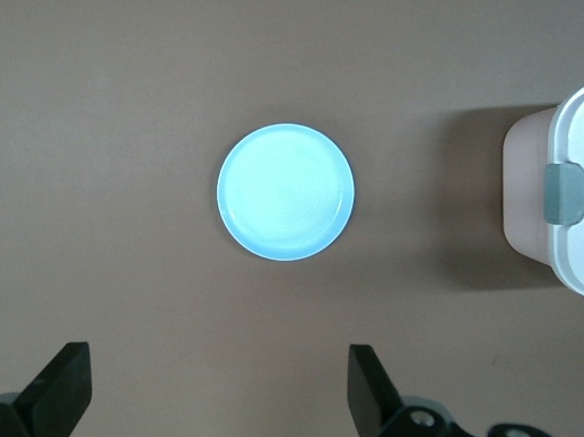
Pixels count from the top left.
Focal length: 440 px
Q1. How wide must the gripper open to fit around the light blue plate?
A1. Around 188 millimetres, I'd say.

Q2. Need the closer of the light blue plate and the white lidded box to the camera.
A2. The white lidded box is the nearer one.

